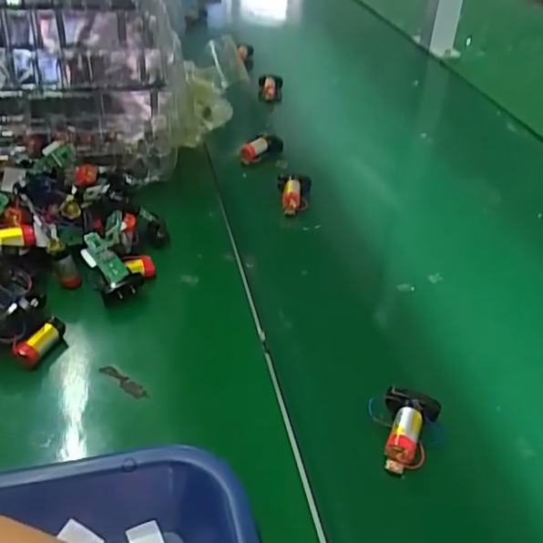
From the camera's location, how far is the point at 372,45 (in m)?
1.005

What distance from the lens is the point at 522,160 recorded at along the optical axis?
63.6cm

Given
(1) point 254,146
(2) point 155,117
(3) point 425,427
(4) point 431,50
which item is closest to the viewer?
(3) point 425,427

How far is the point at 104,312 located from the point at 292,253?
16.3 centimetres

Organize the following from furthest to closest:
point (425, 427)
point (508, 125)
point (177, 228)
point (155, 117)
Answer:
point (508, 125) → point (177, 228) → point (155, 117) → point (425, 427)

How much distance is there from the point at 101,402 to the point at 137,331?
8.2cm

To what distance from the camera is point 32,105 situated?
461 millimetres

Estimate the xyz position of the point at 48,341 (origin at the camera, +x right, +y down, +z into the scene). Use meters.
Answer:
(-0.146, 0.046, 0.377)

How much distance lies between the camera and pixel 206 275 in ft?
1.502

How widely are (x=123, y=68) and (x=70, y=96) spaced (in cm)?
4.8

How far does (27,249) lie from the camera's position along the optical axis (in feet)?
1.366

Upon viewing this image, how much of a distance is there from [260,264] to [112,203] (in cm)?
12.9

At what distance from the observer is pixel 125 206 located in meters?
0.456

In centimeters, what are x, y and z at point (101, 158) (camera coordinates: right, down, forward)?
(-15.1, -10.1, 51.2)

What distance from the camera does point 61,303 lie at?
16.72 inches

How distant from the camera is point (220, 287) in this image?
17.82 inches

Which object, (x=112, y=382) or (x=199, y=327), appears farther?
(x=199, y=327)

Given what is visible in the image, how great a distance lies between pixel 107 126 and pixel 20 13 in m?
0.112

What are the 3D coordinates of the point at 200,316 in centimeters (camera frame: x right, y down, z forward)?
(-5.4, 3.4, 43.8)

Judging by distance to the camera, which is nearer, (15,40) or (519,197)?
(15,40)

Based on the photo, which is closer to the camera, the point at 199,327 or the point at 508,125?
the point at 199,327

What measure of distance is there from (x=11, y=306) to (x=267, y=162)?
337 millimetres

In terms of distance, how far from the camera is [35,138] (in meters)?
0.477
